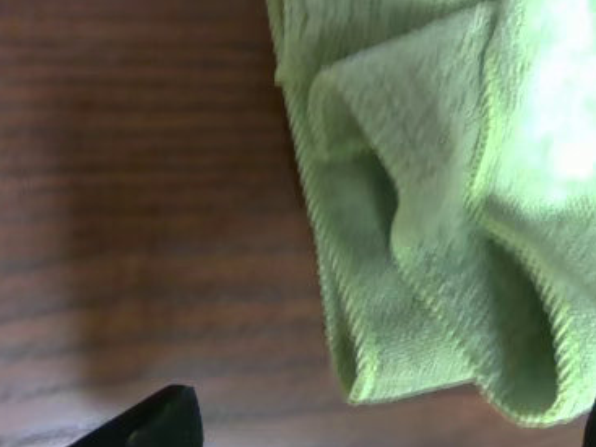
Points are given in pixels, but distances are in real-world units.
distance point (315, 236) to point (218, 173) ... 3.1 centimeters.
point (434, 47) → point (372, 381) length ... 8.3 centimeters.
depth at point (218, 173) ... 14.6 centimeters.
